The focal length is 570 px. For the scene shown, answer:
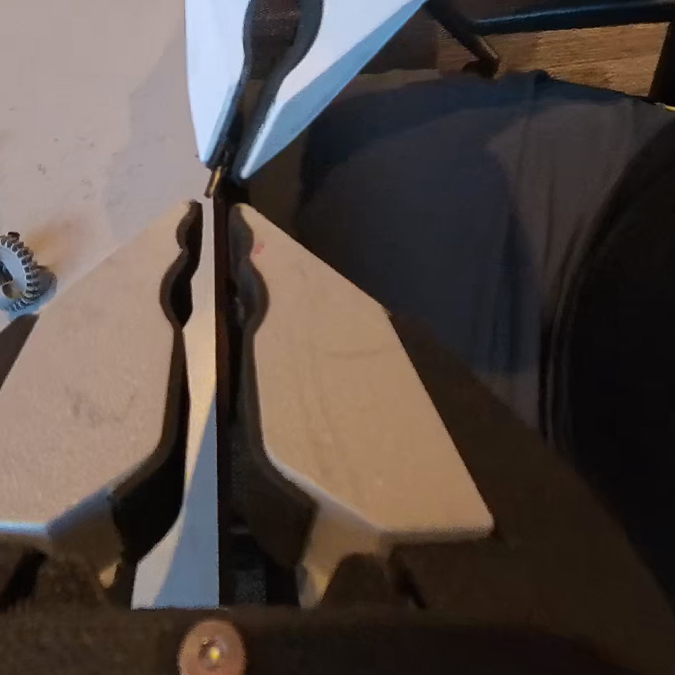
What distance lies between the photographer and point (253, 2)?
0.122 meters

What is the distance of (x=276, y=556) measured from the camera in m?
0.081

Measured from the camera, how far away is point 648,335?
0.793 feet

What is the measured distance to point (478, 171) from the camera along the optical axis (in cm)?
32.6

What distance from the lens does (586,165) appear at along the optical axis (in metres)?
0.326

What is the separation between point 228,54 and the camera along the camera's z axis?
124 millimetres

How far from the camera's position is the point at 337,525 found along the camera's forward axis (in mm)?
70

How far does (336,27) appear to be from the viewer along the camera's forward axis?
12.8 cm
